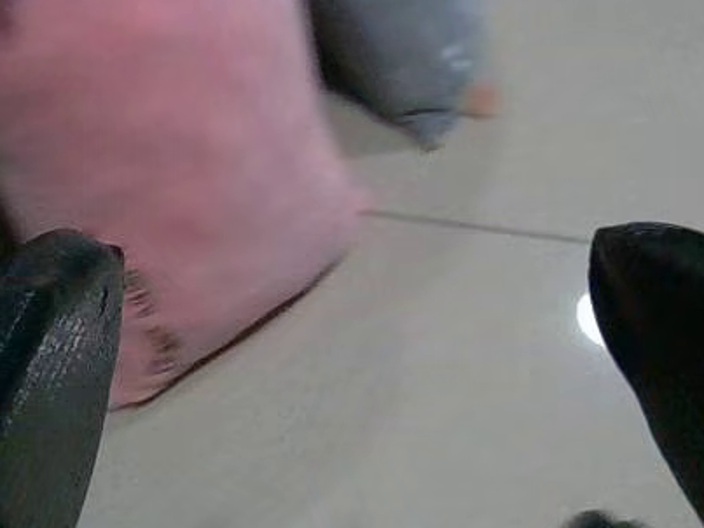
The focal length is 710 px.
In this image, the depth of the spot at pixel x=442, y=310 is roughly 21.8in.
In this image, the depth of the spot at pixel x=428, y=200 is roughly 23.9in.
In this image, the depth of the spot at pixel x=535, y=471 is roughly 19.3in.
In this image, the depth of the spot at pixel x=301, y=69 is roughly 17.8in.
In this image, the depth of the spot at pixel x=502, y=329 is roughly 21.5in.
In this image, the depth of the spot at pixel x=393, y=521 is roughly 18.6in.
